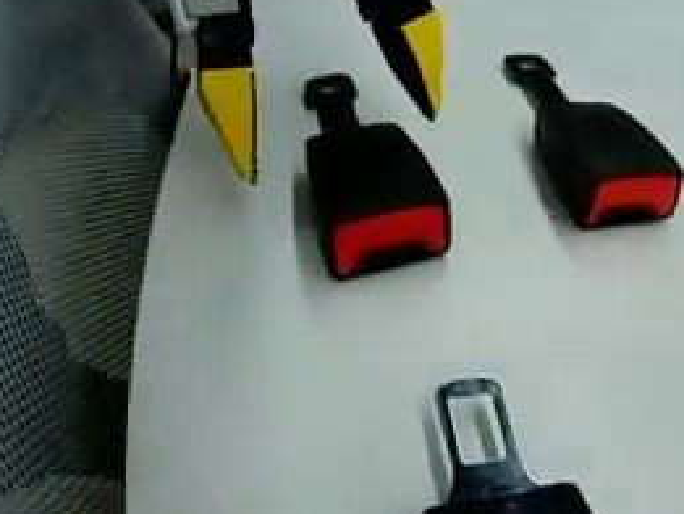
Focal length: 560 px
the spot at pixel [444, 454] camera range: 17 cm
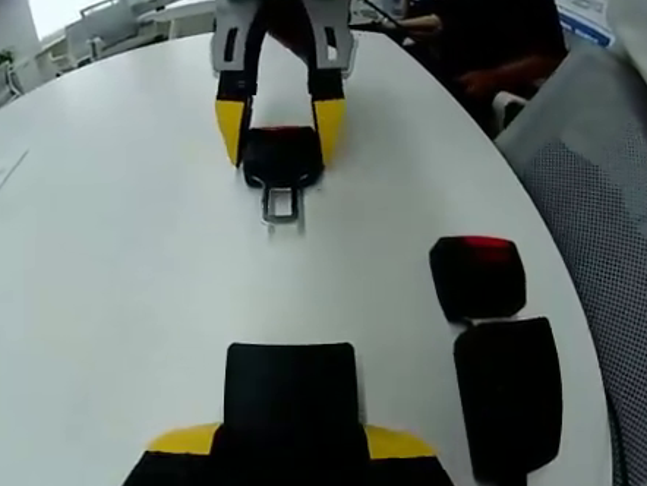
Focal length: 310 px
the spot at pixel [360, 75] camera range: 37 cm
